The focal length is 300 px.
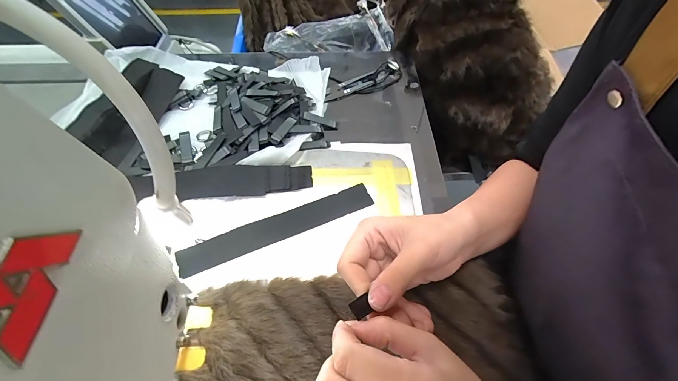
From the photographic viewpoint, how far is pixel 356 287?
205mm

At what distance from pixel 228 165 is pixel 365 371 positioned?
10.34 inches

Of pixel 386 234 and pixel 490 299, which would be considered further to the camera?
pixel 490 299

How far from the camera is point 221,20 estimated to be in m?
2.044

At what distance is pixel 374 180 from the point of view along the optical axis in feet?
1.129

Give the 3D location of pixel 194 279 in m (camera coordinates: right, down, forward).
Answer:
(-0.136, 0.084, 0.286)

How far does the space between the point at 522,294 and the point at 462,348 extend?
8.7cm

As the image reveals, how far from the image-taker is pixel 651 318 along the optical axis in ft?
0.550

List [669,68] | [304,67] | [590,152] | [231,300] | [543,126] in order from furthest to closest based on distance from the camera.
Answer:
1. [304,67]
2. [543,126]
3. [231,300]
4. [590,152]
5. [669,68]

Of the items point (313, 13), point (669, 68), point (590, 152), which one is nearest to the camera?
point (669, 68)

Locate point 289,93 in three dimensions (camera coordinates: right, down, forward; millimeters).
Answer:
(-65, -128, 397)

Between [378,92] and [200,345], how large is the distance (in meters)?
0.366

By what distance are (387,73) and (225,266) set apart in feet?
1.142

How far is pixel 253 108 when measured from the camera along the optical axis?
38.1cm

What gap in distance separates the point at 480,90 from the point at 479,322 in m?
0.385

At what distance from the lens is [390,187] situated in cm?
33.9

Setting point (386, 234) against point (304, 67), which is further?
point (304, 67)

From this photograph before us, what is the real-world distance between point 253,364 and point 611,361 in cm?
24.2

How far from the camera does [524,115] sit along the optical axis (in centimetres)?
62.0

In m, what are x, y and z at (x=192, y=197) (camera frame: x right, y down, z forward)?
(-0.153, 0.007, 0.316)

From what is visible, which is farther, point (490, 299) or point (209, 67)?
point (209, 67)

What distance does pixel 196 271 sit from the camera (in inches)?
11.26

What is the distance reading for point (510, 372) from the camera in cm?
23.1
